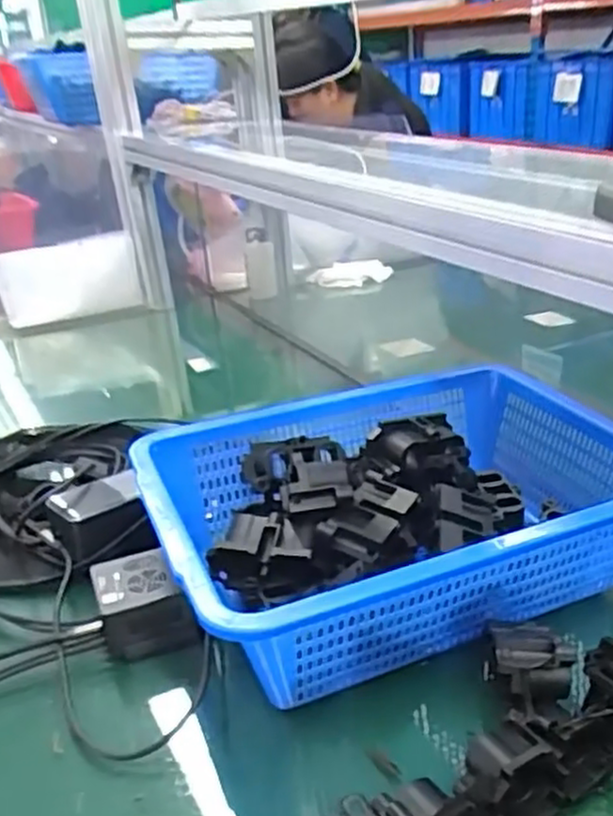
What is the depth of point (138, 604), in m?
0.57
